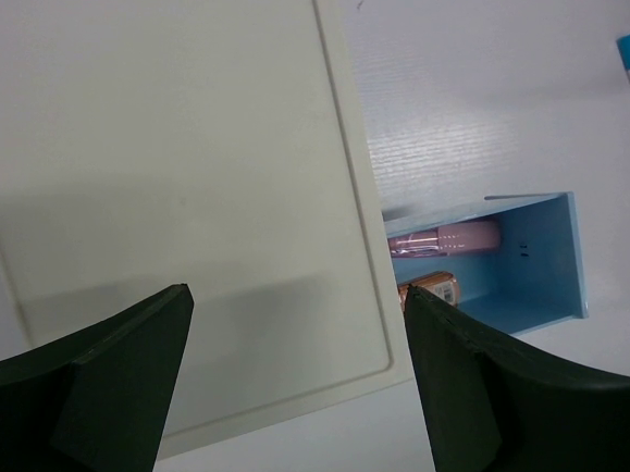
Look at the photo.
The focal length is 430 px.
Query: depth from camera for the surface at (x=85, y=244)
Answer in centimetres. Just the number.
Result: 18.2
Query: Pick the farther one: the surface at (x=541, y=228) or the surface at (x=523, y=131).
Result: surface at (x=523, y=131)
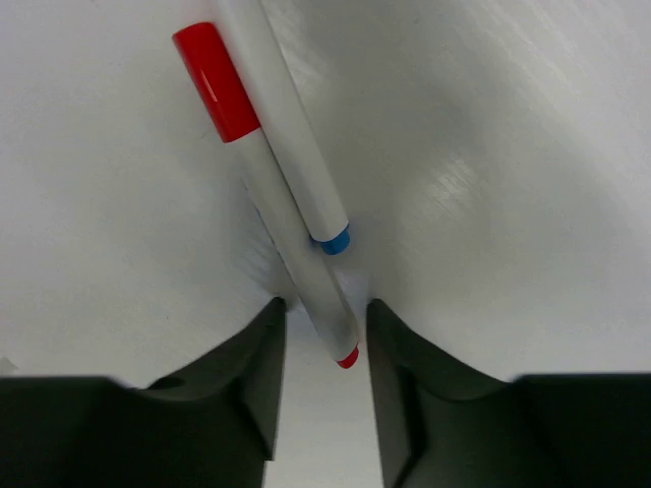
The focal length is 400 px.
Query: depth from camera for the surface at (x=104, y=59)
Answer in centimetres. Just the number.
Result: 11.1
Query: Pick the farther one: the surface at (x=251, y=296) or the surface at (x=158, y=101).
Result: surface at (x=251, y=296)
